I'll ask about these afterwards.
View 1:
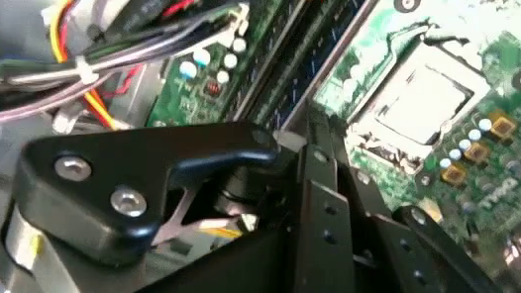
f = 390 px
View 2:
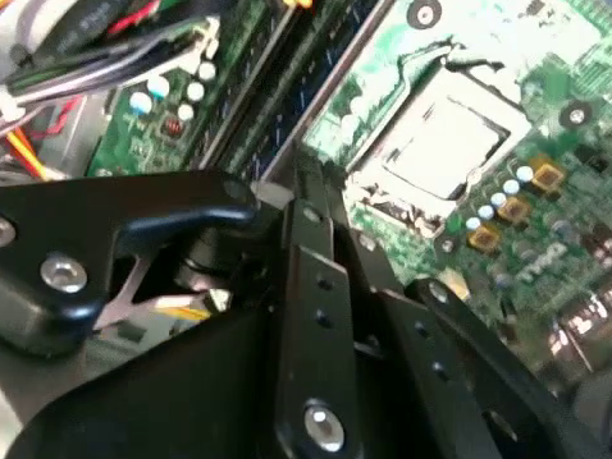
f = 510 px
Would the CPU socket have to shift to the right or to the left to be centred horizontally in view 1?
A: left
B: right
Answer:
A
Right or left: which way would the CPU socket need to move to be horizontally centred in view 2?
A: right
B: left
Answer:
B
